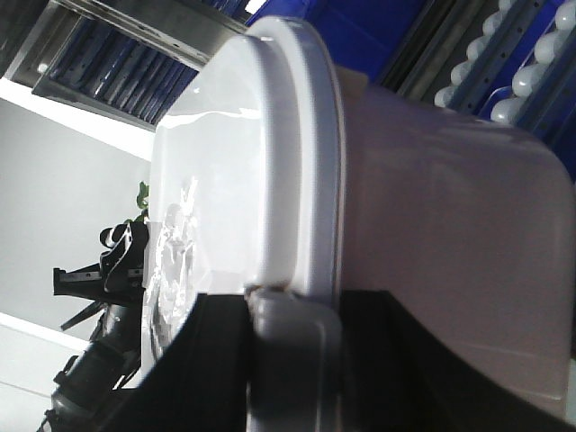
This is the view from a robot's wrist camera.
What's the camera depth reading for the point at (458, 235)? (Unit: cm)
Answer: 13
Ranking the point at (352, 171) and the point at (498, 388) by distance from the camera, which comes out farther?
Answer: point at (352, 171)
Taking depth into account, what's the distance between the point at (498, 388) and the point at (387, 233)? (Unit: cm)
Answer: 5
Please tell me whether the point at (265, 375) or the point at (445, 45) is farther from the camera.
Answer: point at (445, 45)
I'd like to know the distance between the point at (352, 171) and the point at (265, 375). (Unit: cm)
Answer: 5
